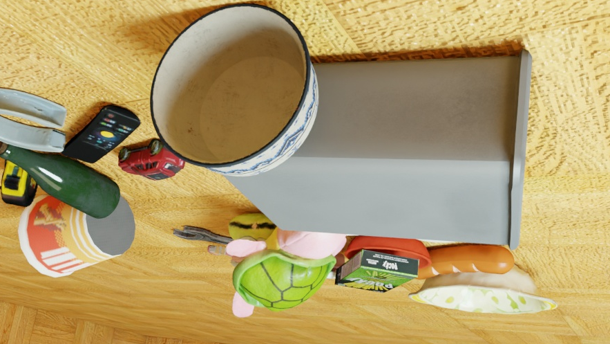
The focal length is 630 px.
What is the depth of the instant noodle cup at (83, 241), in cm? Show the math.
Edge pixels: (17, 232), (135, 232)
Physical span ~ 17.0 cm
Span in pixels = 135 - 17 = 118 px
Depth = focal length * physical span / span in pixels = 630 * 17.0 / 118 = 90.8 cm
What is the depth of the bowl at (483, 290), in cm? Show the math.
Edge pixels: (411, 298), (549, 298)
Physical span ~ 21.4 cm
Span in pixels = 549 - 411 = 138 px
Depth = focal length * physical span / span in pixels = 630 * 21.4 / 138 = 97.7 cm
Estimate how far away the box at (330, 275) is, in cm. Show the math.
Edge pixels: (230, 264), (345, 262)
Physical span ~ 17.8 cm
Span in pixels = sqrt((345 - 230)**2 + (264 - 262)**2) = 115 px
Depth = focal length * physical span / span in pixels = 630 * 17.8 / 115 = 97.5 cm
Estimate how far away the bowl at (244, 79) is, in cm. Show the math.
Edge pixels: (233, 4), (233, 176)
Physical span ~ 11.9 cm
Span in pixels = 176 - 4 = 172 px
Depth = focal length * physical span / span in pixels = 630 * 11.9 / 172 = 43.6 cm
